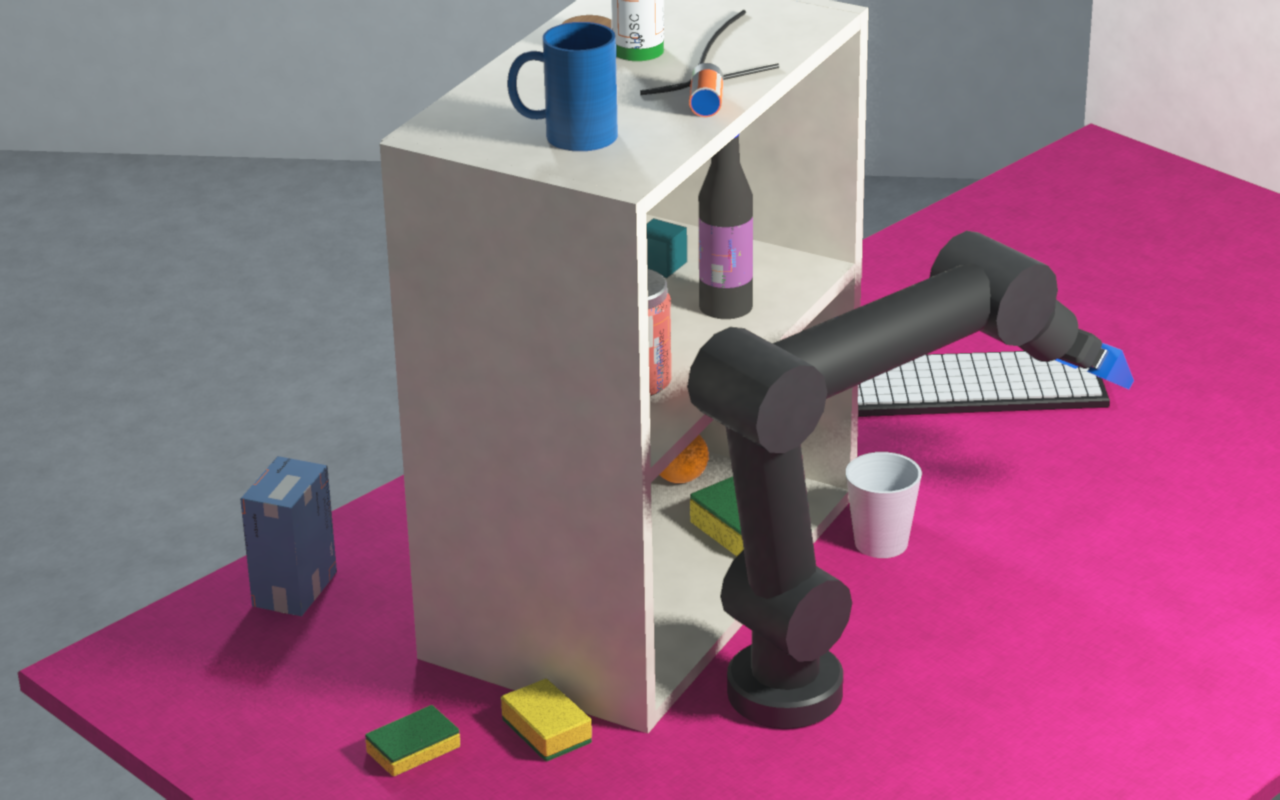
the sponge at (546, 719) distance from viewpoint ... 9.8 ft
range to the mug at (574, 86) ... 9.0 ft
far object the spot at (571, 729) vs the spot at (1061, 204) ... The spot at (1061, 204)
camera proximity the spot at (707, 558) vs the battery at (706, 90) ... The battery at (706, 90)
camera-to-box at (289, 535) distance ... 10.4 ft
